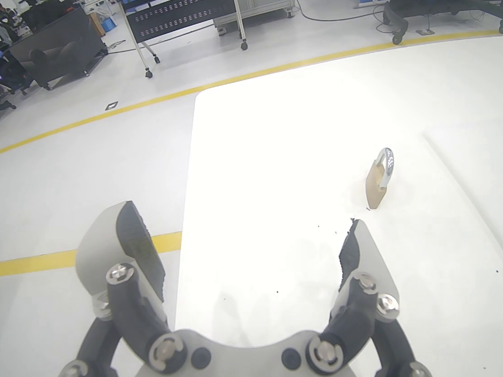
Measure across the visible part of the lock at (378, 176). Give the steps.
True span ≈ 6.7 cm
Edges: (368, 207), (388, 148)
Span in pixels = sqrt((388 - 368)^2 + (207 - 148)^2) = 62 px
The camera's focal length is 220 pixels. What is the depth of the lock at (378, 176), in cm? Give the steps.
Depth = focal length * true span / span in pixels = 220 * 6.7 / 62 = 23.8 cm
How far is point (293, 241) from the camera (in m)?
0.247
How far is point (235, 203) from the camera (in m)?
0.291
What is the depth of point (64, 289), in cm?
105.4
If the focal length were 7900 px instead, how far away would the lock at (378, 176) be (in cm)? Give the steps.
Depth = focal length * true span / span in pixels = 7900 * 6.7 / 62 = 853.7 cm
